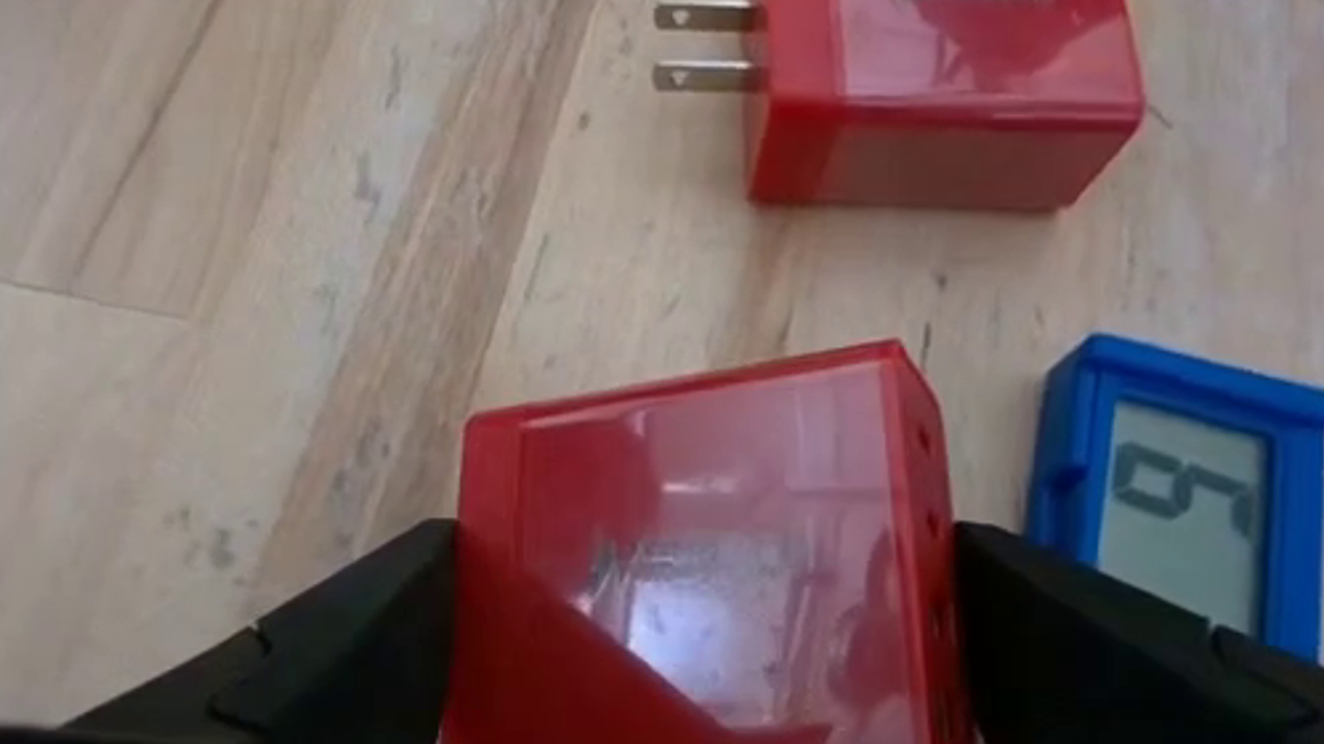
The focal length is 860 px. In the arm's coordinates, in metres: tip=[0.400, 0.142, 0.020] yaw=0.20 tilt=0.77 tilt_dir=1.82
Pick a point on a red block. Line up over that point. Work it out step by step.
Red block: at (705, 599)
Going straight down, the gripper lands at: (697, 552)
Offset right in the picture ≈ 0.000 m
Offset up in the picture ≈ -0.009 m
Picture right, in the arm's axes = (cos(yaw), sin(yaw)) = (cos(0.20), sin(0.20)) = (0.980, 0.199)
Picture up, in the arm's axes = (-sin(yaw), cos(yaw)) = (-0.199, 0.980)
Move = offset right × picture right + offset up × picture up = 0.000 × (0.980, 0.199) + (-0.009) × (-0.199, 0.980) = (0.002, -0.009) m
New position = tip + move = (0.400, 0.142) + (0.002, -0.009) = (0.402, 0.133) m
Length of the move = √(0.002² + (-0.009)²) = 0.009 m
Lined up before moving (within 0.02 m)? 0.009 < 0.02, so yes
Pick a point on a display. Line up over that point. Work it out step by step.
Display: at (1179, 498)
Going straight down, the gripper lands at: (697, 552)
Offset right in the picture ≈ 0.068 m
Offset up in the picture ≈ 0.009 m
Picture right, in the arm's axes = (cos(yaw), sin(yaw)) = (cos(0.20), sin(0.20)) = (0.980, 0.199)
Picture up, in the arm's axes = (-sin(yaw), cos(yaw)) = (-0.199, 0.980)
Move = offset right × picture right + offset up × picture up = 0.068 × (0.980, 0.199) + 0.009 × (-0.199, 0.980) = (0.065, 0.022) m
New position = tip + move = (0.400, 0.142) + (0.065, 0.022) = (0.465, 0.164) m
Length of the move = √(0.065² + 0.022²) = 0.069 m
Lined up before moving (within 0.02 m)? 0.069 ≥ 0.02, so no
